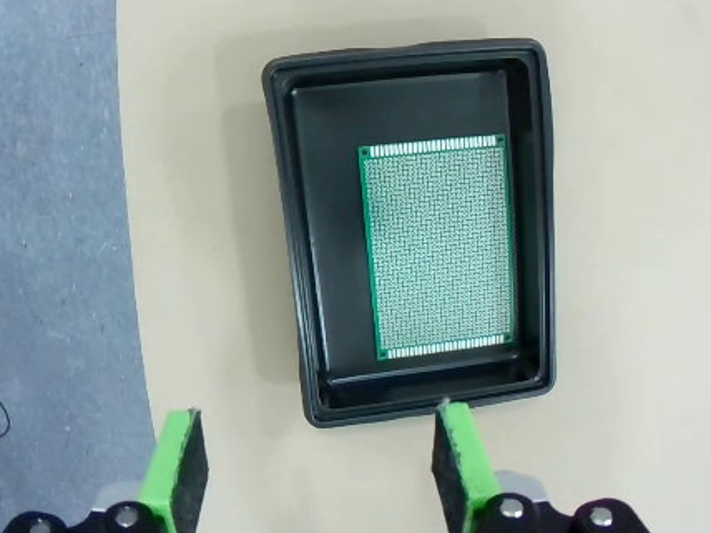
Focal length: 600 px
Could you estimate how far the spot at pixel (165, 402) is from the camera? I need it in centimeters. 34 cm from the camera.
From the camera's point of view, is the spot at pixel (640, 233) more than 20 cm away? Yep.
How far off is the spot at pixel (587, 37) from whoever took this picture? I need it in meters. Around 0.30 m.
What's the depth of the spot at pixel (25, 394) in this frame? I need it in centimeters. About 125 cm from the camera.
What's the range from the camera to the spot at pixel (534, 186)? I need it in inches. Close to 12 in.
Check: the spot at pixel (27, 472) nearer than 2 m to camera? Yep.
